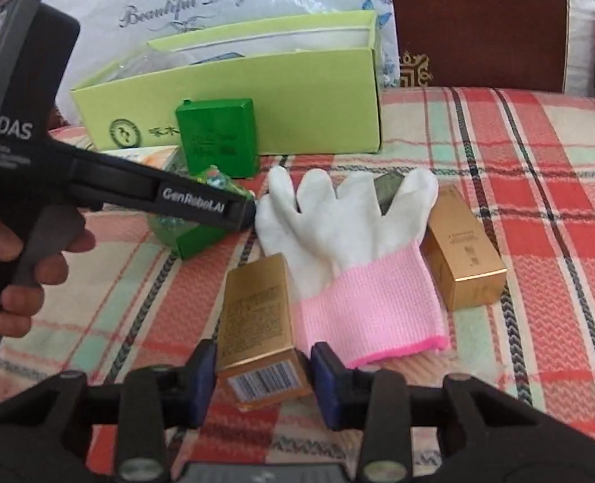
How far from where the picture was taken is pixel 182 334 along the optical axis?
0.704 feet

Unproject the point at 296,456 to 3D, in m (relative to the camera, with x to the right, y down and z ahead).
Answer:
(0.001, 0.089, 0.157)

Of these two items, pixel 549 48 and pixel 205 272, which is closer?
pixel 205 272

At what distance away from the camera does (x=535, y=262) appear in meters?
0.219

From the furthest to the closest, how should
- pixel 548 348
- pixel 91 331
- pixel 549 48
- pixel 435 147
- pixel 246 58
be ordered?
pixel 549 48 → pixel 435 147 → pixel 246 58 → pixel 91 331 → pixel 548 348

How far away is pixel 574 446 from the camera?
5.5cm

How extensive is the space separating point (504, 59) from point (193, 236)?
1.280 feet

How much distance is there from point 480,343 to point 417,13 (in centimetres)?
35.9

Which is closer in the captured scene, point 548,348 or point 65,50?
point 65,50

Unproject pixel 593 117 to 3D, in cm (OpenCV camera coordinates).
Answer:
(30.4, -12.6, 33.0)

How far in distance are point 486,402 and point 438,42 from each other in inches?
16.80

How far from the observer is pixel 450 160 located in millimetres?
311

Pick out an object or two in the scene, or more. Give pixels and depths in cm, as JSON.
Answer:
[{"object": "gold box", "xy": [262, 324], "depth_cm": 13.4}]

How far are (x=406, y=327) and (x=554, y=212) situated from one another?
165 mm

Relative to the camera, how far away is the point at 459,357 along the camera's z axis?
0.601ft

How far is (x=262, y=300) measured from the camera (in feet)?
0.473

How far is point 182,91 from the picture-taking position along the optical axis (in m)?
0.315

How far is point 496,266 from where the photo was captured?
193 millimetres
